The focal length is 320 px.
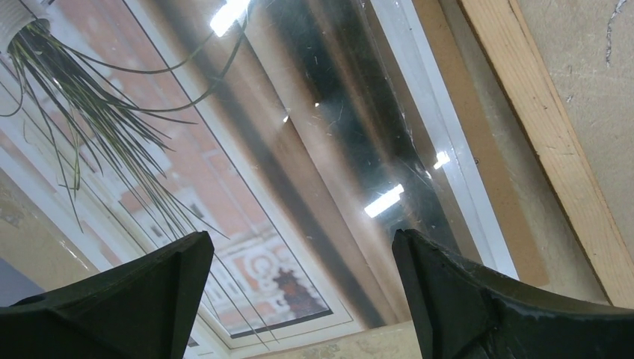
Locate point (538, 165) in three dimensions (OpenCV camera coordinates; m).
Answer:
(0.119, -0.009, 0.174)

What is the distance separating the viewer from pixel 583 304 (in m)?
0.065

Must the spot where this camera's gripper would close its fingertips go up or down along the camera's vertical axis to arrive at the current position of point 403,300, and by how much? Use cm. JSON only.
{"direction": "down", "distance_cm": 6.0}

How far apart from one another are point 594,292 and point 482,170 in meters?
0.120

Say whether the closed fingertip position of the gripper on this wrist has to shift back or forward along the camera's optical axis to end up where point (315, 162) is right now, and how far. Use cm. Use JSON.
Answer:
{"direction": "forward", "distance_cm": 4.6}

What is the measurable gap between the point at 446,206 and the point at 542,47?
3.69 inches

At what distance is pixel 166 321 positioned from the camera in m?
0.105

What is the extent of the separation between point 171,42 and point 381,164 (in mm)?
137

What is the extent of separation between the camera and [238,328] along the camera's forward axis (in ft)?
0.909

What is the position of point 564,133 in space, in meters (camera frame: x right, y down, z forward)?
(0.126, -0.026, 0.166)

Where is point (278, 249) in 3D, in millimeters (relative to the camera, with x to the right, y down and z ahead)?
(-31, 48, 230)

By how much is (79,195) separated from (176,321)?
191 mm

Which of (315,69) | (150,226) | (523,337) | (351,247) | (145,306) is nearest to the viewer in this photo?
(523,337)

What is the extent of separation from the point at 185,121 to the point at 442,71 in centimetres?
15.1

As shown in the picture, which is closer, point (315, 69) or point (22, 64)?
point (315, 69)

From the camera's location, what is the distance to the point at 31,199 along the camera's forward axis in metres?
0.254

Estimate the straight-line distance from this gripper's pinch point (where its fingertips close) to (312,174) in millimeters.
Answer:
59

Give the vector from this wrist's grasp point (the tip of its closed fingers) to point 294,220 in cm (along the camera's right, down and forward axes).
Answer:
(-1.1, 0.0, 6.8)

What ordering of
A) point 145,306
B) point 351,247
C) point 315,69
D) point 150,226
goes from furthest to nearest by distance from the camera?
point 150,226, point 351,247, point 315,69, point 145,306

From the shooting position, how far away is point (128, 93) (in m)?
0.196

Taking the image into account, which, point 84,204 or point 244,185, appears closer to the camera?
point 244,185

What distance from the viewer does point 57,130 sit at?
21.9cm

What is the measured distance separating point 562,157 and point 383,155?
9.5 centimetres

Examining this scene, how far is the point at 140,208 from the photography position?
0.237 meters

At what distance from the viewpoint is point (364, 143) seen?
0.184 meters

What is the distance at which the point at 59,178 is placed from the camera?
0.239m
